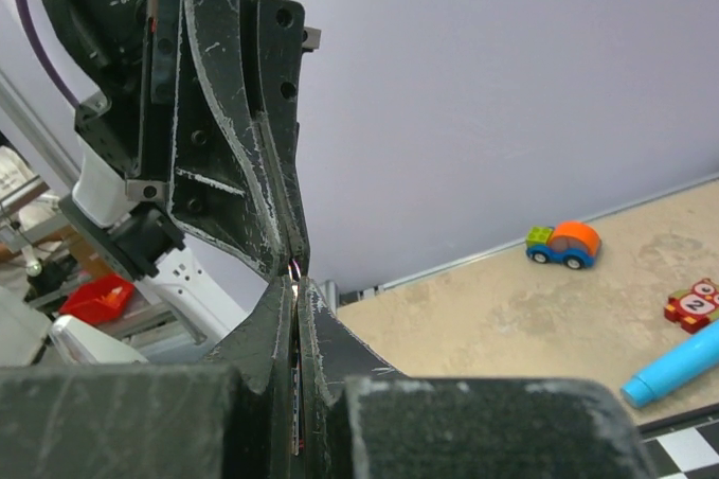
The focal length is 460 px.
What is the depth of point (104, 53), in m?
0.254
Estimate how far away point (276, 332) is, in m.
0.097
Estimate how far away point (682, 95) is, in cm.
68.4
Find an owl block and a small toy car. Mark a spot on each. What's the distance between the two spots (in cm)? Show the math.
Owl block: at (698, 304), depth ~ 54.1 cm
Small toy car: at (563, 245), depth ~ 67.9 cm
Gap in the image plane ~ 10.5 cm
Depth gap = 67.9 - 54.1 = 13.8 cm
Straight-line distance = sqrt(gap in the image plane**2 + depth gap**2) = sqrt(10.5**2 + 13.8**2) = 17.3 cm
